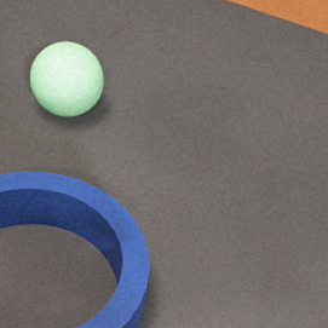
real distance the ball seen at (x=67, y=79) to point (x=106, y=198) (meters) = 0.079
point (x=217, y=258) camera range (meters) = 0.279
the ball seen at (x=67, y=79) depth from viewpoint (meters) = 0.312
